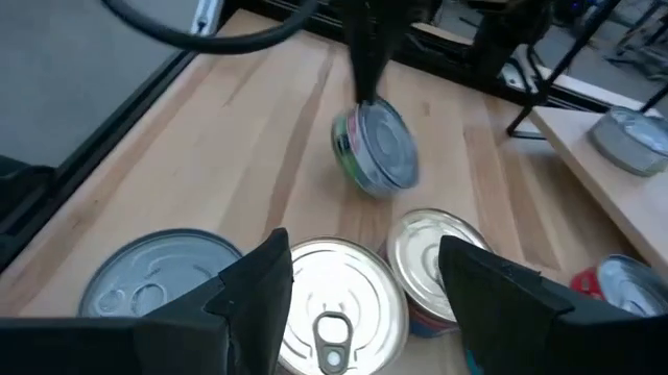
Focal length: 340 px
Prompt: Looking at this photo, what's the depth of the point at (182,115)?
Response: 302 millimetres.

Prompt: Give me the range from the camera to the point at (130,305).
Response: 170 millimetres.

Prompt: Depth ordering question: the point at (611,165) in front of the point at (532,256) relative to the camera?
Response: No.

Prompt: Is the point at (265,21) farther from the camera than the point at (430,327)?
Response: Yes.

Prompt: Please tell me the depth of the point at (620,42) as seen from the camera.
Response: 4122 millimetres.

